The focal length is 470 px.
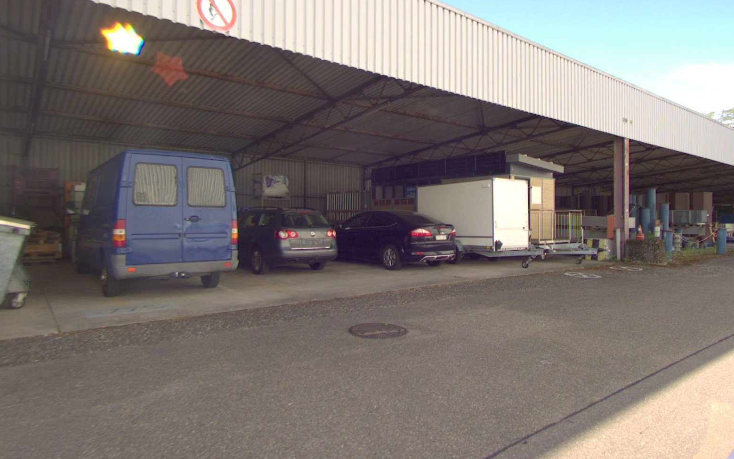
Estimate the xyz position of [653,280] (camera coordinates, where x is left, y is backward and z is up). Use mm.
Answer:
(-6451, -10371, -1105)

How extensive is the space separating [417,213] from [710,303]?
21.5 ft

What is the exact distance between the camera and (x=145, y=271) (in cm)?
716

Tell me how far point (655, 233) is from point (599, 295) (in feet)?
27.8

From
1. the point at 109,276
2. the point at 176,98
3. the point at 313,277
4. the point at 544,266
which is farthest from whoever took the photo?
the point at 176,98

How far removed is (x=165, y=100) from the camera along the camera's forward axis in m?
14.4

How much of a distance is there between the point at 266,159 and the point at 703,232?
2122cm

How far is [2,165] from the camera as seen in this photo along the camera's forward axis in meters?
16.7

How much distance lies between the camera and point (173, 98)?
47.2ft

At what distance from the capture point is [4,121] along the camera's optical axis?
15913 mm

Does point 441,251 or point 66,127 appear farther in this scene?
point 66,127

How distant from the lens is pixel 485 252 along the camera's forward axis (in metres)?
13.0

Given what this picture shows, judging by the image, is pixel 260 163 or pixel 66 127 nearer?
pixel 66 127

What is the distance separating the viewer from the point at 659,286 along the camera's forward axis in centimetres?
953

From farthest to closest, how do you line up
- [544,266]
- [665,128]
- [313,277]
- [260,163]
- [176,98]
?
1. [260,163]
2. [665,128]
3. [176,98]
4. [544,266]
5. [313,277]

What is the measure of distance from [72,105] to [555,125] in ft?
58.3

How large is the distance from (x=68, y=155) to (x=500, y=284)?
16.7 m

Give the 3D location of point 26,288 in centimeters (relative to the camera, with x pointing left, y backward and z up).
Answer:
(554, -781, -91)

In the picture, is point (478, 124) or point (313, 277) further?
point (478, 124)

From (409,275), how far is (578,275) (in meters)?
4.06

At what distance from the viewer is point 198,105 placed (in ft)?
49.3

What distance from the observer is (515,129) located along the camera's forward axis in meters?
20.3

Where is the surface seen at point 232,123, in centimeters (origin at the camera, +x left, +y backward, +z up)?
(499, -1744, 380)
